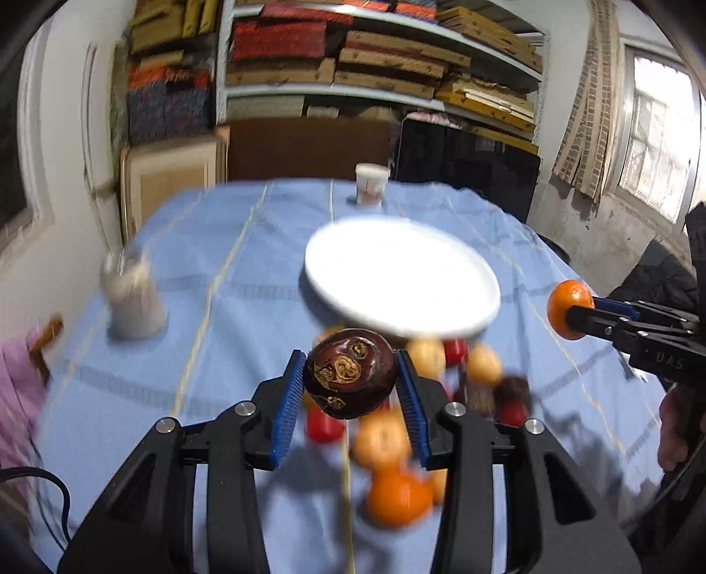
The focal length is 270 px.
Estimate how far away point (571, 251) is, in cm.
124.6
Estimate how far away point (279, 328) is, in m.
0.28
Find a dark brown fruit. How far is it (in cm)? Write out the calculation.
Position in the image: (351, 369)
Opposite edges: (313, 398), (390, 347)
Apparent size = sqrt((390 - 313)^2 + (398 - 347)^2) = 92 px
True size ≈ 3.9 cm
Depth = focal length * true size / apparent size = 270 * 3.9 / 92 = 11.4 cm
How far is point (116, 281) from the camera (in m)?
0.18
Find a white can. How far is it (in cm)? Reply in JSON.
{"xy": [128, 288], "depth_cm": 19.1}
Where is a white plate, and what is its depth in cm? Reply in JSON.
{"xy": [403, 277], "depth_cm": 36.0}
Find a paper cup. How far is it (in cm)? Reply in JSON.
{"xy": [371, 178], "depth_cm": 51.0}
